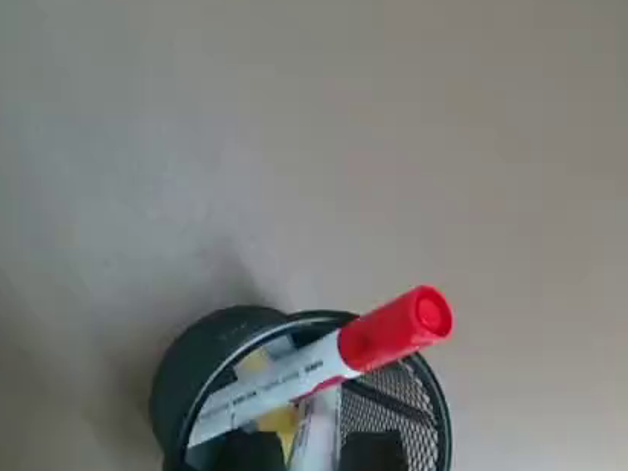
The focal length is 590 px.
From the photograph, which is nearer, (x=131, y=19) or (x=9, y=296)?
(x=9, y=296)

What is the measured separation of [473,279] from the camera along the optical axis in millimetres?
305

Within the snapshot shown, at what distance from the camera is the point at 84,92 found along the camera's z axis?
246mm

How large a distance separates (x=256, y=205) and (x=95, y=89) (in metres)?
0.08

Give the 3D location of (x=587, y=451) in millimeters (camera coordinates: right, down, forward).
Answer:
(160, 127, 326)

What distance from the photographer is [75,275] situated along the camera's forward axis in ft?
0.79

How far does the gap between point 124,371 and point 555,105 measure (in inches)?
10.44

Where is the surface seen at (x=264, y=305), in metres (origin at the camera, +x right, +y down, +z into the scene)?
(-0.022, 0.032, 0.266)

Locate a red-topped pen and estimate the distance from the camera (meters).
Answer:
(334, 352), 0.158 meters

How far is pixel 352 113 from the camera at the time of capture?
287 millimetres

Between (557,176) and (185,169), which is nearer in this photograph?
(185,169)

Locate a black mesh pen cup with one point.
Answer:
(387, 416)

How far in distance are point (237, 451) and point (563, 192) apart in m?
0.26

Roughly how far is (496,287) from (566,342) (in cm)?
5.9

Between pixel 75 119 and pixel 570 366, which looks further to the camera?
pixel 570 366

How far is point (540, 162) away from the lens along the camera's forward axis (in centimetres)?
32.5

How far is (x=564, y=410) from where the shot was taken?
0.32m

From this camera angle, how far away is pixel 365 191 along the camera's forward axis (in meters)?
0.29

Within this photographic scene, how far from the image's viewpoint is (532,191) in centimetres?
32.2
